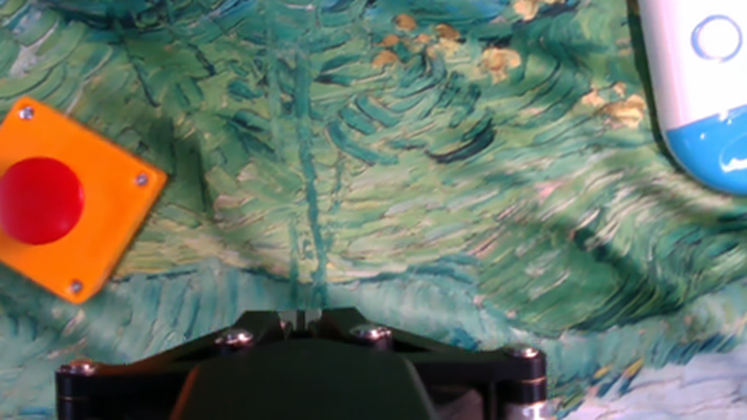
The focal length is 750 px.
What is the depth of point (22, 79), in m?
0.431
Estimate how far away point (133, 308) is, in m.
0.424
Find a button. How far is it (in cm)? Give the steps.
Location: (716, 40)
Endpoints: (700, 56), (734, 22)
Apparent size = sqrt((734 - 700)**2 + (56 - 22)**2) = 48 px
Real size ~ 2.7 cm
Depth = focal length * real size / apparent size = 750 * 2.7 / 48 = 42.2 cm
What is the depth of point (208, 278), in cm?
42.7
